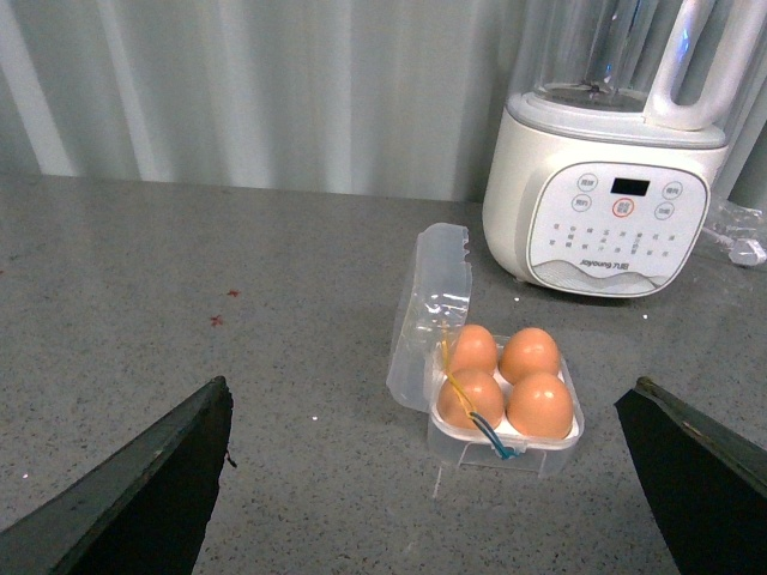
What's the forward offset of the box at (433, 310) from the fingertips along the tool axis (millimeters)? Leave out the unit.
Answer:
134
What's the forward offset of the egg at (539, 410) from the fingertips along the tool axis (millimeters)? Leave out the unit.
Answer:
137
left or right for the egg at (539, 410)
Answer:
right
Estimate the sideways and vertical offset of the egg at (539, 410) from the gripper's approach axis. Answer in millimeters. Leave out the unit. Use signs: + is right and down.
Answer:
[86, 135]
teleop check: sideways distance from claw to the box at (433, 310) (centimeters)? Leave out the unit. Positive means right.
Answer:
1.7
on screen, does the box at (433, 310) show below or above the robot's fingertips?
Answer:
above
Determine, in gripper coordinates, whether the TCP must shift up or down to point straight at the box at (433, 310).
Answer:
down
